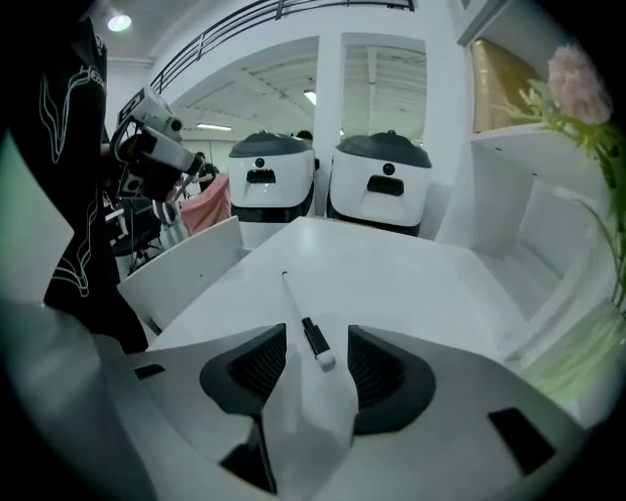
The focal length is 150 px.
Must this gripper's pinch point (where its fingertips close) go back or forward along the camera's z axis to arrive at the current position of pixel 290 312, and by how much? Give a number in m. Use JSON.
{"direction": "forward", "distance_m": 0.040}

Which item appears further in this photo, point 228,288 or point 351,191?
point 351,191

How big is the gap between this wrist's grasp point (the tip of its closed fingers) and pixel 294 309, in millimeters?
46

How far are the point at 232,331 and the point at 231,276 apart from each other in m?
0.08

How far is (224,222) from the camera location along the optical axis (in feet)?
1.35

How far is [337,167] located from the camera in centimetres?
68.6

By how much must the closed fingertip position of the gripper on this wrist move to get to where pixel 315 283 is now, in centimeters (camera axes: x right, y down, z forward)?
(0.7, -1.5, 7.9)

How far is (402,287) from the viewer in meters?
0.18

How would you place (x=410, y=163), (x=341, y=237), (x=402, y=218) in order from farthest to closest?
(x=402, y=218)
(x=410, y=163)
(x=341, y=237)

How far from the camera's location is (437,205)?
71.6cm

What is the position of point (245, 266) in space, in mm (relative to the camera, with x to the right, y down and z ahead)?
(-102, 19, 204)

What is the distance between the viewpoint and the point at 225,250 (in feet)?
1.43

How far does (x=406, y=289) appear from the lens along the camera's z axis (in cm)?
18.1

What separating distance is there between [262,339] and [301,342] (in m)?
0.05

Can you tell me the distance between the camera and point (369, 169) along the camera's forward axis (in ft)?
1.94

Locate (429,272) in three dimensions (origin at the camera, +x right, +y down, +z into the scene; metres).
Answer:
(0.192, 0.031, 0.211)

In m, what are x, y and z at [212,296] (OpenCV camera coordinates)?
(-0.121, 0.051, 0.151)

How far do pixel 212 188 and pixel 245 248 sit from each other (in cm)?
159.7

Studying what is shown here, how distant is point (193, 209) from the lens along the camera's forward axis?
50.02 inches

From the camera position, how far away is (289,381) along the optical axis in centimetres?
9.1

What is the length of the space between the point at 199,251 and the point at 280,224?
1.939ft

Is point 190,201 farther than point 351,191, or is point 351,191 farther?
point 190,201

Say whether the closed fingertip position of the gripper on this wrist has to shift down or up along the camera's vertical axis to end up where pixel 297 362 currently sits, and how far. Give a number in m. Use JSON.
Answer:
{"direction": "down", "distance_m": 0.036}

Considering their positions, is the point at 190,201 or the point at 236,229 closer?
the point at 236,229

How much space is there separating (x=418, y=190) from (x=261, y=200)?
83.7 centimetres

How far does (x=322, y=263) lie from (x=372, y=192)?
22.72 inches

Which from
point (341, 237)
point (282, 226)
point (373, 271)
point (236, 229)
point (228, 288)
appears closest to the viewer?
point (228, 288)
